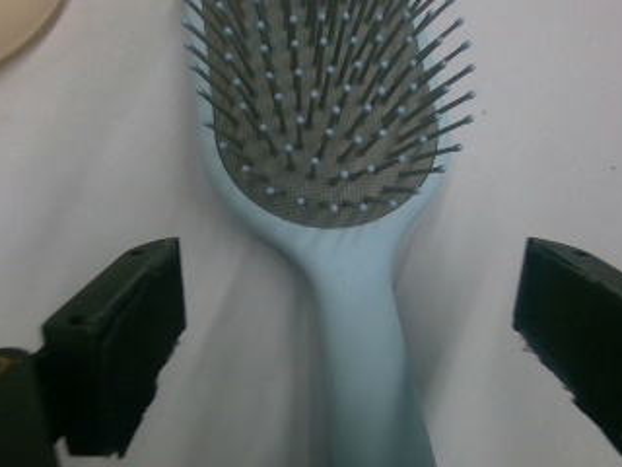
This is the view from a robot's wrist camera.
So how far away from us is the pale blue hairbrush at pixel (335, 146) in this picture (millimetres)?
108 mm
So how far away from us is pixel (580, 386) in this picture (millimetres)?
76 mm
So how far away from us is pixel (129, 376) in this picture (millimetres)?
71 mm
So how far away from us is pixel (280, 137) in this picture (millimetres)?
107 mm
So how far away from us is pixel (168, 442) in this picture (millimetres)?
114 mm
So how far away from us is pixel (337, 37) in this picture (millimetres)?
109 mm
